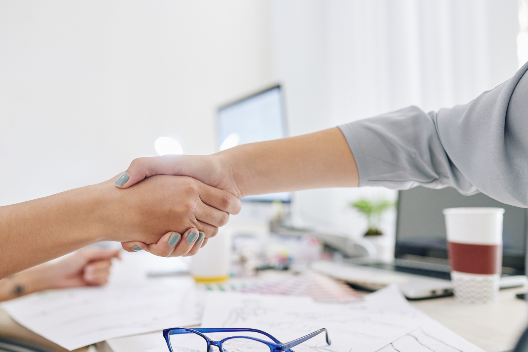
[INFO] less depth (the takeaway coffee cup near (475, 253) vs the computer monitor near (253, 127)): The takeaway coffee cup.
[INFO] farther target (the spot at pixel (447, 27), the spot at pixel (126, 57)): The spot at pixel (126, 57).
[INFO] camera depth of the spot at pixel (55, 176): 167 cm.
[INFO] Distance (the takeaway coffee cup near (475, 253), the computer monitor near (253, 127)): 73 cm.
